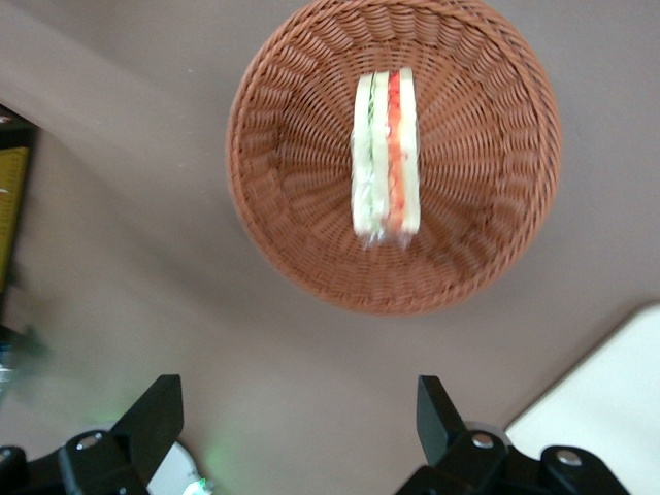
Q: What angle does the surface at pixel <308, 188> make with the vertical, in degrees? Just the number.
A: 82
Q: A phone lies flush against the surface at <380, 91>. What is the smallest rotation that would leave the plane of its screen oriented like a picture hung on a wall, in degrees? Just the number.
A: 51
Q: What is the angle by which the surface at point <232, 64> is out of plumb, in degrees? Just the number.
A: 90
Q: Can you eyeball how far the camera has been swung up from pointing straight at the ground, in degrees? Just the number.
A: 24
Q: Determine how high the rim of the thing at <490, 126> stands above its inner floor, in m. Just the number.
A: 0.05
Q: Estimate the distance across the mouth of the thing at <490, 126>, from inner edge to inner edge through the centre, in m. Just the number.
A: 0.28
